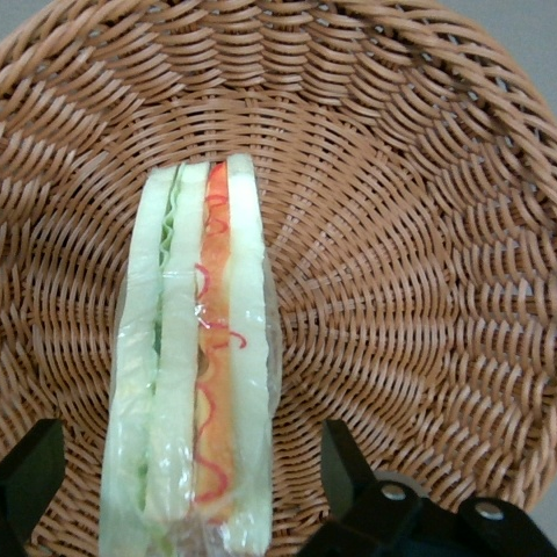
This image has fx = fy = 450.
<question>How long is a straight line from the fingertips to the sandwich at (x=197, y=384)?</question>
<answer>3.6 centimeters.</answer>
